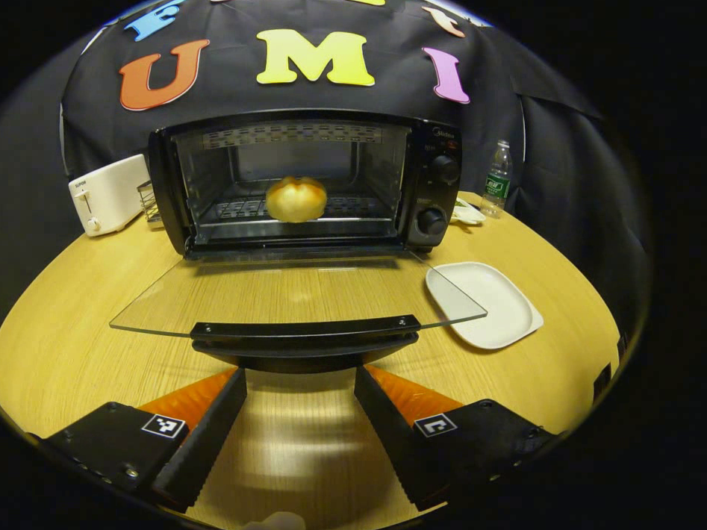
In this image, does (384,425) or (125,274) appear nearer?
(384,425)

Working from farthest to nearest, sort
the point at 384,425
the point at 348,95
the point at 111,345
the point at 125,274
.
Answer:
the point at 348,95 > the point at 125,274 > the point at 111,345 > the point at 384,425

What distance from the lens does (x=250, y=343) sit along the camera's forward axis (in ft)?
0.350

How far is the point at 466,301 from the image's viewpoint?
251 mm

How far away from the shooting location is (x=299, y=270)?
0.881 feet

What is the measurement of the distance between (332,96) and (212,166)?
1.482 ft

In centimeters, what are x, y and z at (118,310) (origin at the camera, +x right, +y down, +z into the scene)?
(-26.6, 6.2, 16.8)

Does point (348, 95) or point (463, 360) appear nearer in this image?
point (463, 360)

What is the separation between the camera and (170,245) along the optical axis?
28.7 cm

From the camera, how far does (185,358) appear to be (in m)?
0.152

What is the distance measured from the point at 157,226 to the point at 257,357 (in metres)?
0.394

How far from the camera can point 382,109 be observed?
546mm

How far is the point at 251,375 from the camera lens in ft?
0.509

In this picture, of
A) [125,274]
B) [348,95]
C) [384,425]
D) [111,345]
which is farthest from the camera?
[348,95]

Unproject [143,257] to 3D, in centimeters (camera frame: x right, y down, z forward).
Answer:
(-31.0, -1.6, 25.5)

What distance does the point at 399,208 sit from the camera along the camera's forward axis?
268 mm

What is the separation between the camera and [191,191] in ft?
0.720

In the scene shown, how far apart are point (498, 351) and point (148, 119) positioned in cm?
89.9

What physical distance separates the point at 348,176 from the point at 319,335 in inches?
15.30

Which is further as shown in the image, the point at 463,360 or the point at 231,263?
the point at 231,263

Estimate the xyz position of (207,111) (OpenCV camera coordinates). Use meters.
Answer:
(-0.348, -0.467, 0.408)

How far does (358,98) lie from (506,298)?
640mm

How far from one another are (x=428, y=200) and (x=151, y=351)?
337mm
